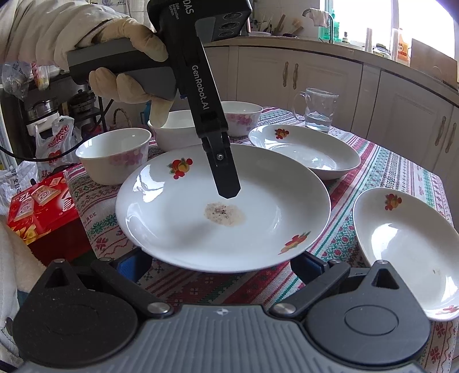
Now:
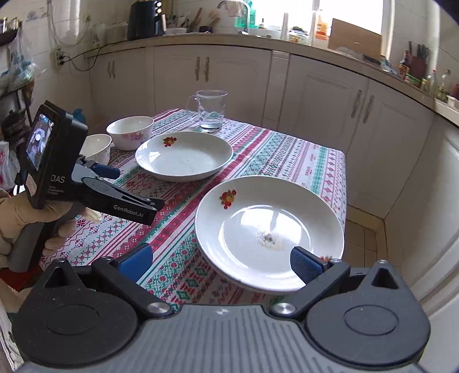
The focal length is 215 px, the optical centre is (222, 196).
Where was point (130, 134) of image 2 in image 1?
[238, 116]
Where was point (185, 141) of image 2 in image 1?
[298, 137]
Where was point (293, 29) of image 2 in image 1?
[376, 46]
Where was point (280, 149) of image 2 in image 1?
[390, 164]
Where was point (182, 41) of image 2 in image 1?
[271, 43]
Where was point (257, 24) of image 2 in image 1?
[340, 38]
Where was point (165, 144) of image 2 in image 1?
[277, 136]
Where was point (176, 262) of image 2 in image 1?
hidden
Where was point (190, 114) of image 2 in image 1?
[289, 115]
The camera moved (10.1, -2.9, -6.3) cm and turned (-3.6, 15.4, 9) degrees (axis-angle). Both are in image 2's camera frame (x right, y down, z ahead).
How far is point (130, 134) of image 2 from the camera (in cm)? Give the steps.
Match in image 1: (238, 116)
Lens distortion: too large to triangulate
Estimated depth: about 39.9 cm
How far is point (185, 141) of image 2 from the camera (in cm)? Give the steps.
Match in image 1: (298, 137)
Lens distortion: too large to triangulate
Estimated depth: about 45.2 cm
